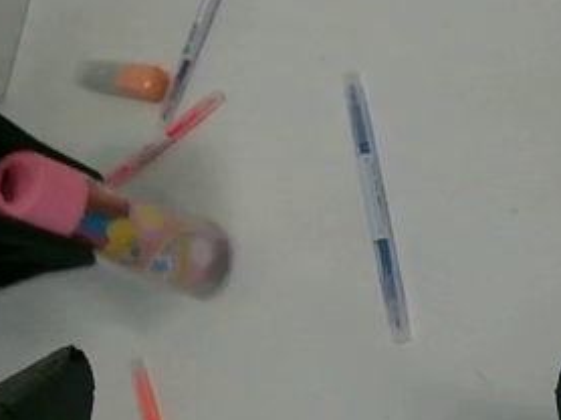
(1) Say which is nearer to the lens: the surface at (338, 277) or the surface at (529, 326).
Solution: Looks like the surface at (529, 326).
(2) Say which is nearer to the lens: the surface at (19, 291) or the surface at (303, 285).
Solution: Looks like the surface at (303, 285).
(3) What distance is the bottle at (160, 243) from the camera at?
Solution: Somewhere near 45.5 centimeters.
